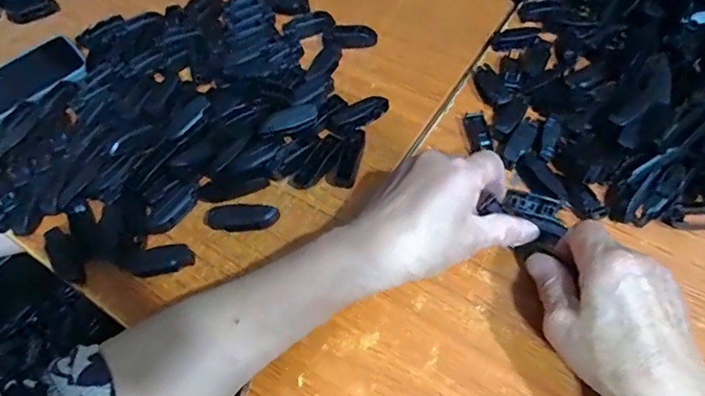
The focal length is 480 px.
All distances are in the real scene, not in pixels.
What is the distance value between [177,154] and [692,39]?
0.463 meters

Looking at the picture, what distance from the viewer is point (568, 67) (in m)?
0.450

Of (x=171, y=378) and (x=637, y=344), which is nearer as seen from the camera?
(x=637, y=344)

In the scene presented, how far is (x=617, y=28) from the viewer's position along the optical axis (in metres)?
0.464

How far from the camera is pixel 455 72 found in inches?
18.64

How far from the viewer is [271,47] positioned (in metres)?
0.493

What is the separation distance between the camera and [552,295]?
0.995 ft

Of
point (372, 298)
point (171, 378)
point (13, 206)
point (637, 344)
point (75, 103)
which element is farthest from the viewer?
point (75, 103)

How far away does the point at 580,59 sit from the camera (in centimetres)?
45.2

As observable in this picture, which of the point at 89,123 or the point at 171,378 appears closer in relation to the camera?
the point at 171,378

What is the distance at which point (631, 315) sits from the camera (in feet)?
0.854

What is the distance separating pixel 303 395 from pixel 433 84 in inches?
11.94

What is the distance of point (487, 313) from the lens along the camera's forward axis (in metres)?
0.344

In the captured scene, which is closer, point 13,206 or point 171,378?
point 171,378

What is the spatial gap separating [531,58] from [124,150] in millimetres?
385

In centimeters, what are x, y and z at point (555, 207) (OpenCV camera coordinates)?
(15.5, 0.7, 37.0)

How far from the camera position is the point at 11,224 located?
410 millimetres

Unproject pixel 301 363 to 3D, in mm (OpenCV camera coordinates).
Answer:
(-35, 115, 335)

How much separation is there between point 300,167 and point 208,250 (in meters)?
0.103

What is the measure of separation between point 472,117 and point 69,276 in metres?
0.354

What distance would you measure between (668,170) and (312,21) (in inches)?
14.38

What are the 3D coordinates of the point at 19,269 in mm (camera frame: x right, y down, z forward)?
(-518, 111, 753)

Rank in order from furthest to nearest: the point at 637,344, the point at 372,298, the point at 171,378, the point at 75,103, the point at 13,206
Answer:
the point at 75,103 > the point at 13,206 > the point at 372,298 > the point at 171,378 > the point at 637,344
